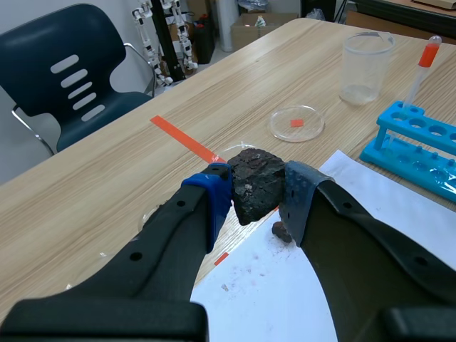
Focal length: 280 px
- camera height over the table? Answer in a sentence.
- The lens's height over the table is 0.300 m.
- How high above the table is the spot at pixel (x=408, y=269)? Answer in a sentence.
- Measured up from the table, the spot at pixel (x=408, y=269) is at 0.228 m.
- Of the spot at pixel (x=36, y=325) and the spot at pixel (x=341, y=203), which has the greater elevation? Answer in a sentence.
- The one that's higher is the spot at pixel (x=36, y=325).
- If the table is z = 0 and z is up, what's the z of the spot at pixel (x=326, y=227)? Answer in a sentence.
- Relative to the table, the height of the spot at pixel (x=326, y=227) is 0.203 m.
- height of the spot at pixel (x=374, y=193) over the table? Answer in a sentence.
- Relative to the table, the height of the spot at pixel (x=374, y=193) is 0.000 m.
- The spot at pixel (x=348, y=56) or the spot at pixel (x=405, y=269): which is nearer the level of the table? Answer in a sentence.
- The one that's lower is the spot at pixel (x=348, y=56).
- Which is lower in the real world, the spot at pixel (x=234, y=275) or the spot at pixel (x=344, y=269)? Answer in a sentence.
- The one that's lower is the spot at pixel (x=234, y=275).
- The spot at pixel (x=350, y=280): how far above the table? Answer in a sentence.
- Measured up from the table, the spot at pixel (x=350, y=280) is at 0.201 m.
